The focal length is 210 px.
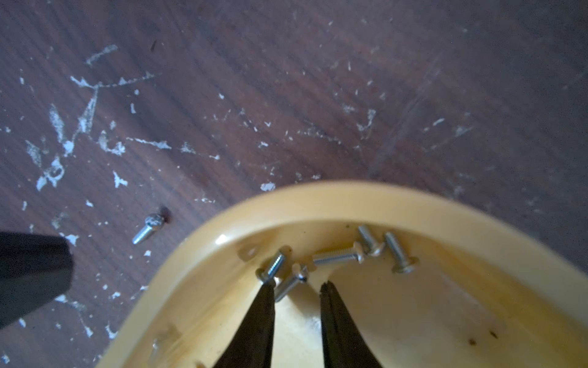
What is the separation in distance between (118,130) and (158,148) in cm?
2.9

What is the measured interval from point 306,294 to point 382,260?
4.0cm

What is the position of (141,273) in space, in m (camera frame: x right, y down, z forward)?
(-0.094, 0.053, 0.126)

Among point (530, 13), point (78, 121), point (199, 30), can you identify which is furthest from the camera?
point (78, 121)

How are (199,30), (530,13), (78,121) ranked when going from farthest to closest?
(78,121), (199,30), (530,13)

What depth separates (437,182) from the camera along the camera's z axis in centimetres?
8.8

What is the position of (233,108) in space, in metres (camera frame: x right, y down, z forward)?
(-0.031, -0.034, 0.105)

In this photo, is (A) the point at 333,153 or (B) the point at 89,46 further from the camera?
(B) the point at 89,46

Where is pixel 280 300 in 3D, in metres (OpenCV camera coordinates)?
(-0.007, 0.057, 0.104)

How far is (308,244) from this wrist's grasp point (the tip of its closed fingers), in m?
0.023

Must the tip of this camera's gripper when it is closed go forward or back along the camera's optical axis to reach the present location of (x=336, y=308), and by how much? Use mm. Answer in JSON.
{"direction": "back", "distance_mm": 18}

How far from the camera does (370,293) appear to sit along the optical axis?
0.316 feet

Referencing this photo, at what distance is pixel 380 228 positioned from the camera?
0.093 meters

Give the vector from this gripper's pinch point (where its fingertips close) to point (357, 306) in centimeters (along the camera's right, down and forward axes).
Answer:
(3.0, 0.5, 0.3)

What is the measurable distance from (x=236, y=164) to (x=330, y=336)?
3.16 inches

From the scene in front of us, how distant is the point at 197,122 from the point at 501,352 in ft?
0.564

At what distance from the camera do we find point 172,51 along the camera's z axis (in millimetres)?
110

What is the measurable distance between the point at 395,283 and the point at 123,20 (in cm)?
19.2

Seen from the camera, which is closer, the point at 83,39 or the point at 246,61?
the point at 246,61

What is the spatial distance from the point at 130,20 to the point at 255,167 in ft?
0.345

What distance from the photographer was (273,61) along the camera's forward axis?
0.326 ft

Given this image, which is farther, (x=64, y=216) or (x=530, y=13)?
(x=64, y=216)

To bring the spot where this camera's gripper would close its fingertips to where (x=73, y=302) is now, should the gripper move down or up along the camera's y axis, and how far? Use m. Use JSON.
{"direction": "down", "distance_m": 0.027}

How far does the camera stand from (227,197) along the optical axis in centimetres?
11.0

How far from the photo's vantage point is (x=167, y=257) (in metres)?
0.121

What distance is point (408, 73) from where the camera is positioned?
8.8 centimetres

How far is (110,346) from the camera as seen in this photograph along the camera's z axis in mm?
136
